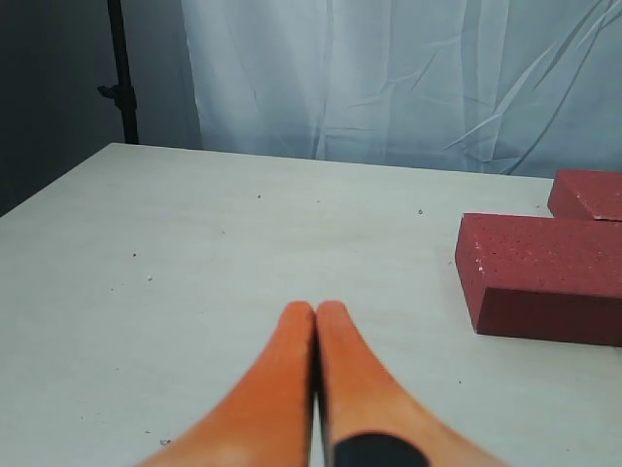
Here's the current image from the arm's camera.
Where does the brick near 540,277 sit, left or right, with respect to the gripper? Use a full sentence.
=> In the photo, the brick near 540,277 is found to the right of the gripper.
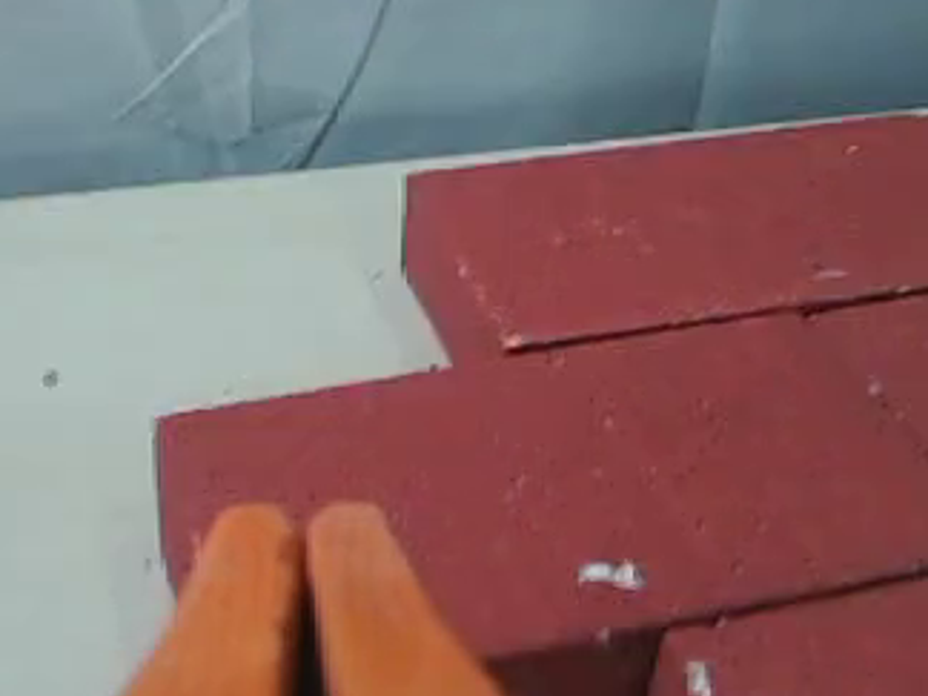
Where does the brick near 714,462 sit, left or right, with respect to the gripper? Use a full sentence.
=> In the photo, the brick near 714,462 is found to the right of the gripper.
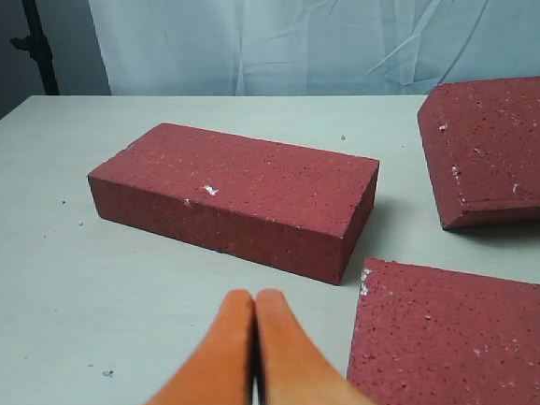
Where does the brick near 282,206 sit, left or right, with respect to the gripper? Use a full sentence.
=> In the photo, the brick near 282,206 is found to the right of the gripper.
